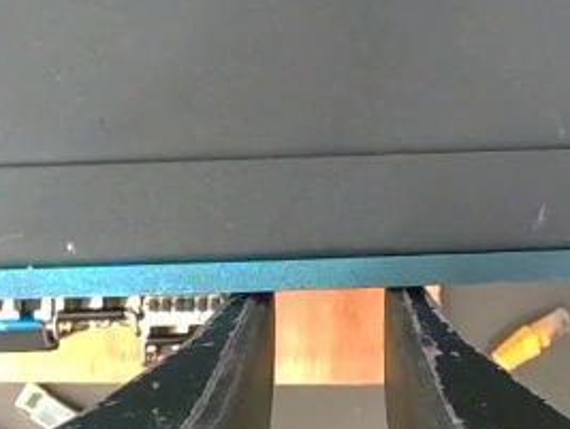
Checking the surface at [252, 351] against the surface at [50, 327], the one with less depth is the surface at [252, 351].
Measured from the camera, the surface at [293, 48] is 5.3 inches away.
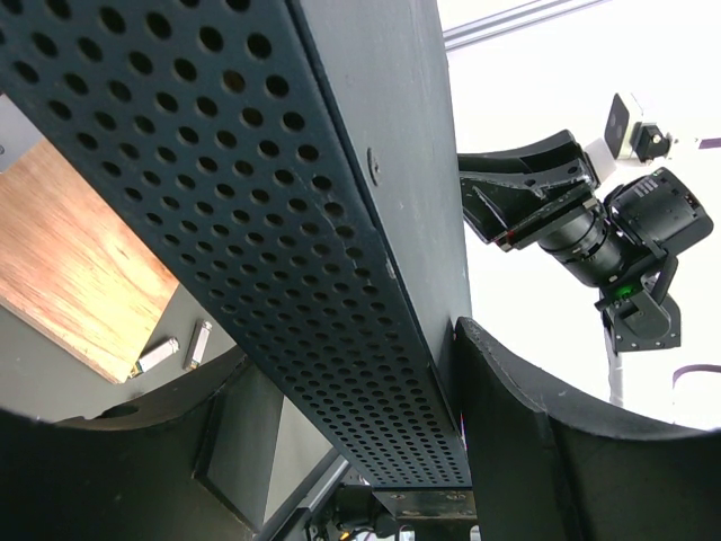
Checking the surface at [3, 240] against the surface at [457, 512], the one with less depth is the surface at [457, 512].
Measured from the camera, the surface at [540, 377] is 3.6 inches away.
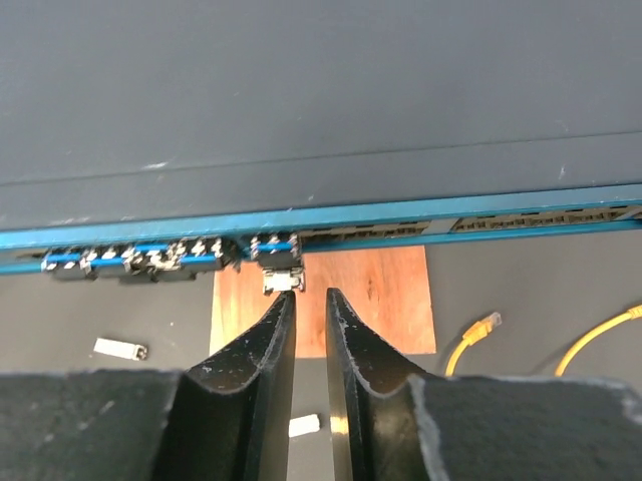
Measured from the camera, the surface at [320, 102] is 4.8 inches away.
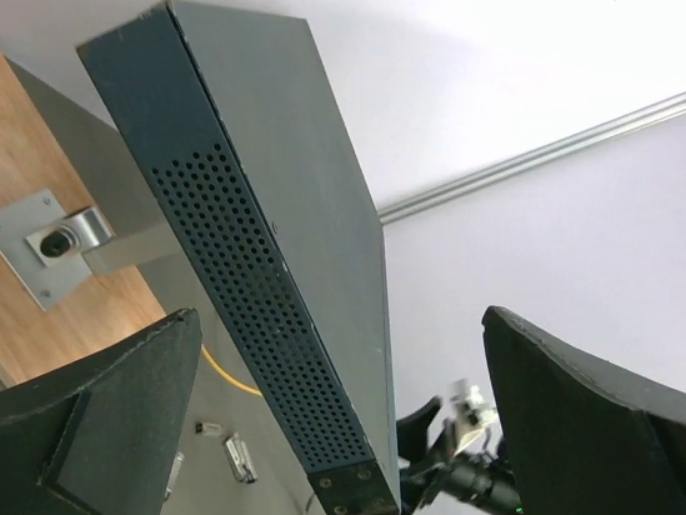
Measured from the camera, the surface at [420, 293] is 41.9 inches away.
